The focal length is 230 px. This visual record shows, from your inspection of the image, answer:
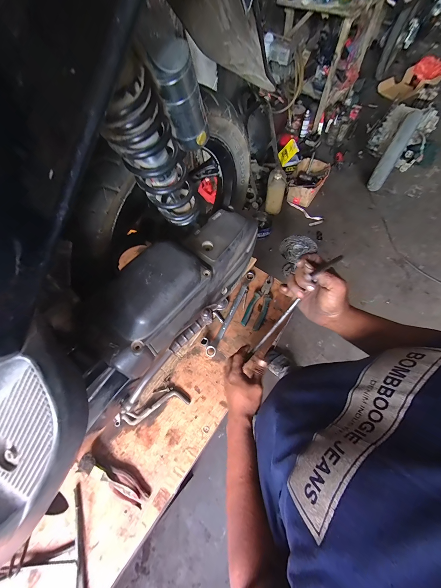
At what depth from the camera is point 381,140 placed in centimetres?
159.3

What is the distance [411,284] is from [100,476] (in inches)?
72.47

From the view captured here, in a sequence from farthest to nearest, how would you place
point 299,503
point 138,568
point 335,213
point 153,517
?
1. point 335,213
2. point 138,568
3. point 153,517
4. point 299,503

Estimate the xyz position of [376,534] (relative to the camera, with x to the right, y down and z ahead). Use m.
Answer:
(0.105, 0.163, 0.155)

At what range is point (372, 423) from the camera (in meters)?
0.218

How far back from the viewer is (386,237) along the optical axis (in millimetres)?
1607

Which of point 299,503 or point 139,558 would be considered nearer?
point 299,503

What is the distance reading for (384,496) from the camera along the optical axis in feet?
0.539

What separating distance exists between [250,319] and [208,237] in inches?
14.26

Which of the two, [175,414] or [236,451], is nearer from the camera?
[236,451]

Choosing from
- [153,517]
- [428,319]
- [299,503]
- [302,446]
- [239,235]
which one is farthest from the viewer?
[428,319]

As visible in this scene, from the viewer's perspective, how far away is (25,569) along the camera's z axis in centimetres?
47.1

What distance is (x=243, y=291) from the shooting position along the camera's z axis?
2.286 ft

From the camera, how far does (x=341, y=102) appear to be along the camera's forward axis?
204.4 centimetres

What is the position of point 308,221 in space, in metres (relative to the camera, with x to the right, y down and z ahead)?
(0.661, -0.546, 1.711)

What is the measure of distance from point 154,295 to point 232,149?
366 mm

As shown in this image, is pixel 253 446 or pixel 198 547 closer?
pixel 253 446

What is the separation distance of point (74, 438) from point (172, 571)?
1.293m

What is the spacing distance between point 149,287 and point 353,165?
7.439 ft

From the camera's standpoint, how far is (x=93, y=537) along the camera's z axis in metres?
0.489

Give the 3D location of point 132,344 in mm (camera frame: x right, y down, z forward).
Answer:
(-107, 62, 277)

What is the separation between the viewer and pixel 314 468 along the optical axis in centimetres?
21.4

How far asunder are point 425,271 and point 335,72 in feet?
5.602
